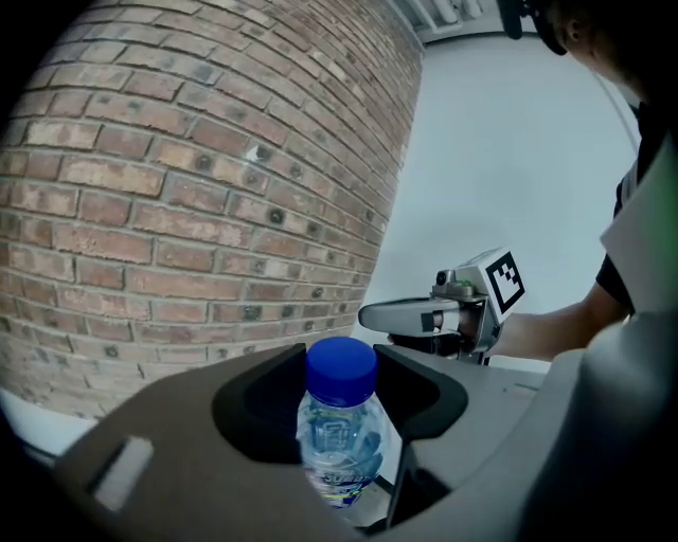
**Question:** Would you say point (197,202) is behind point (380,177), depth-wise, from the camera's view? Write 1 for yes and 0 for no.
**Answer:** 0

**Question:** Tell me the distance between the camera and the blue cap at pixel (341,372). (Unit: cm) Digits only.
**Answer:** 7.4

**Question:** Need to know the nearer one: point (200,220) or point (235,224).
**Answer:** point (200,220)

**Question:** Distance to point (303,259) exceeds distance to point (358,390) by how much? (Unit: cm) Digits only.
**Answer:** 34.6

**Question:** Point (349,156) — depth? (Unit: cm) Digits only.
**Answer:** 40.4

